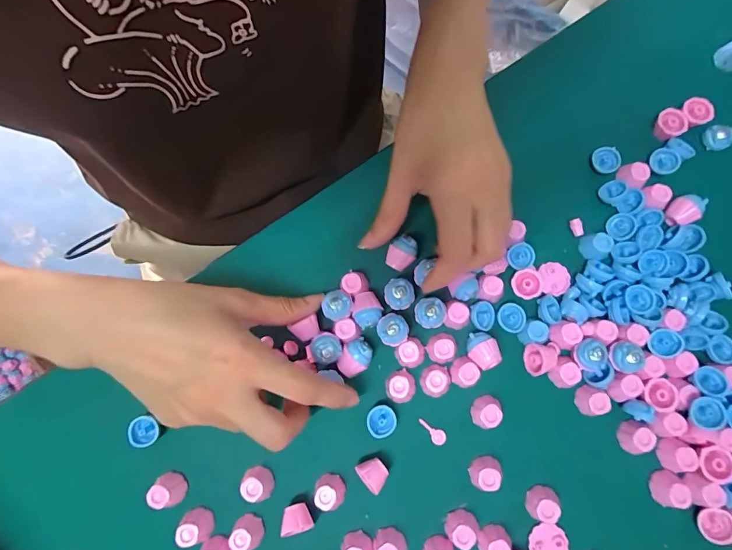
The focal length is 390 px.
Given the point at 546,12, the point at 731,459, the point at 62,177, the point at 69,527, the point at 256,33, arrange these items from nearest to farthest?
1. the point at 256,33
2. the point at 731,459
3. the point at 69,527
4. the point at 546,12
5. the point at 62,177

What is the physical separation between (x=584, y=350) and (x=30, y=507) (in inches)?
14.90

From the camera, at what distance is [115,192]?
348mm

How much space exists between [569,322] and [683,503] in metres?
0.122

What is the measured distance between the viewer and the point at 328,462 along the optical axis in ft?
0.864

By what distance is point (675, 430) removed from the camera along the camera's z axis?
9.24 inches

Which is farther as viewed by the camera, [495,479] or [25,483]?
[25,483]

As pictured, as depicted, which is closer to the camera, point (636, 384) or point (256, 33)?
point (256, 33)

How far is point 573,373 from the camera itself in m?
0.247

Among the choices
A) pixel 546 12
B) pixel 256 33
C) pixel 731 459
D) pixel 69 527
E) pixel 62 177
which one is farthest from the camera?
pixel 62 177

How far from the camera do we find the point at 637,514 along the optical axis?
0.790 feet

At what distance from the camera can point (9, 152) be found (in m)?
1.125

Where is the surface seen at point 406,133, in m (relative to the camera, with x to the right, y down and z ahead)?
(0.026, -0.087, 0.240)

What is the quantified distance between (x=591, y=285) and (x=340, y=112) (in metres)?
0.225

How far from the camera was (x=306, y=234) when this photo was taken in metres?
0.295

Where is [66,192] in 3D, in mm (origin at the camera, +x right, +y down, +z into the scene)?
(-839, -233, 1158)

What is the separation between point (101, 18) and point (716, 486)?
40.1 centimetres

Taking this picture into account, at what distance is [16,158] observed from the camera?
112.8 cm

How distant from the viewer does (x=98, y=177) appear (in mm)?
330

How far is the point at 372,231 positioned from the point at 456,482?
0.565 ft

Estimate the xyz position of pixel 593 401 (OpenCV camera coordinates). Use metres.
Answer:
(0.147, 0.081, 0.244)

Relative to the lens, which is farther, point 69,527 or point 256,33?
point 69,527

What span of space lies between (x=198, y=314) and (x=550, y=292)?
0.227 m
